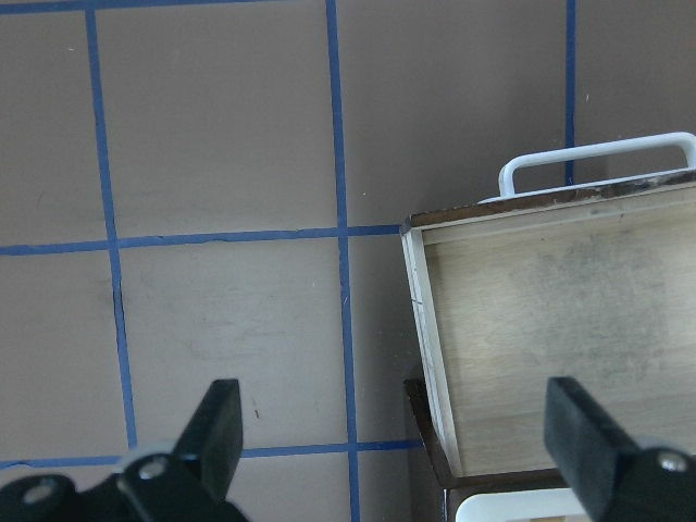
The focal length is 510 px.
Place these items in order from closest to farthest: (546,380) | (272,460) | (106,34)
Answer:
(546,380), (106,34), (272,460)

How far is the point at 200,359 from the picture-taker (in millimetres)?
545

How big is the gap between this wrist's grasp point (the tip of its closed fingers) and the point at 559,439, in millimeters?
50

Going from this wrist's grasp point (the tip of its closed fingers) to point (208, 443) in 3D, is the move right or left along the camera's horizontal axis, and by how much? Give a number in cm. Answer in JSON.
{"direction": "left", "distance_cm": 4.5}

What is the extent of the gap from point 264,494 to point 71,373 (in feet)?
0.810

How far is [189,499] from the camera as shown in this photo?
0.279 ft

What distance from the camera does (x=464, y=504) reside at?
336 millimetres

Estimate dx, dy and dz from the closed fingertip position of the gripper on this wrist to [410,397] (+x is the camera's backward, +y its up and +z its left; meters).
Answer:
(-0.346, -0.098, -0.042)

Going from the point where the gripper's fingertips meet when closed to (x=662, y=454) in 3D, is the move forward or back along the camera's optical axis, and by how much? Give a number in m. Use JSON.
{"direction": "back", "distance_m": 0.061}

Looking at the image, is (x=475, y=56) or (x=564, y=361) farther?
(x=475, y=56)

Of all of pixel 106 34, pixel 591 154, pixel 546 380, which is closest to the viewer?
pixel 591 154

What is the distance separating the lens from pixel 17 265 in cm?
52.9

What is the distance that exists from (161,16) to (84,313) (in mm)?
315

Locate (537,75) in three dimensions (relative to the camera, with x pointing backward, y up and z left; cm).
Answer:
(-52.1, 18.9, -18.6)

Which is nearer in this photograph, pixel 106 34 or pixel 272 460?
pixel 106 34

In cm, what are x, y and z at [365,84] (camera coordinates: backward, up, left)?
(-51.8, 17.9, -0.9)

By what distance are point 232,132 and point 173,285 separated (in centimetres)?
17.1

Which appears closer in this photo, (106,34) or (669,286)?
(669,286)

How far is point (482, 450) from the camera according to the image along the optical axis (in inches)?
16.72

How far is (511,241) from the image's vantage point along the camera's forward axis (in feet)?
1.426

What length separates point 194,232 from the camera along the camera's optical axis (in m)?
0.530

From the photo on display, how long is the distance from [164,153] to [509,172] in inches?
13.45

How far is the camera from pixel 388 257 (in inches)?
21.18

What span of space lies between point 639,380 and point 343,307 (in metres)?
0.283

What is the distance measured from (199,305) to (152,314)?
0.051m

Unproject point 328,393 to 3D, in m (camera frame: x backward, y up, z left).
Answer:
(-0.552, -0.145, 0.030)

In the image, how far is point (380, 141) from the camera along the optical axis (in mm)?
525
